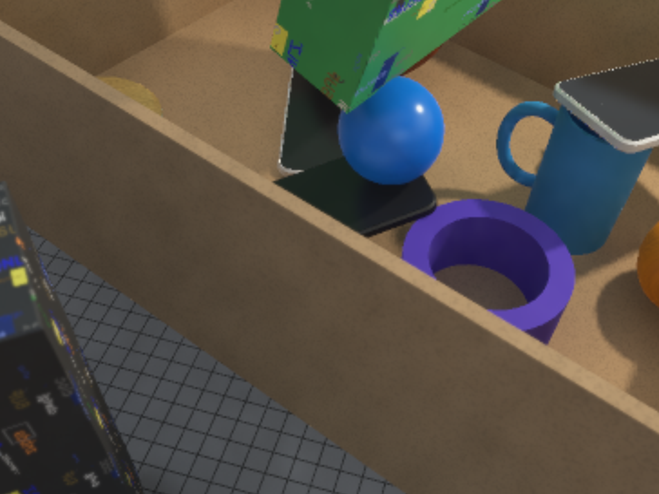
### Is the ball at 393,133 at less than 20 centimetres from the camera?
no

### the camera and the surface at 446,44 more than 110 centimetres apart?
no

### Give me the depth of the surface at 645,26. In centimeters, please.
roughly 54.6 centimetres

### Find the depth of the surface at 134,422. In centimeters, please.
roughly 40.7 centimetres

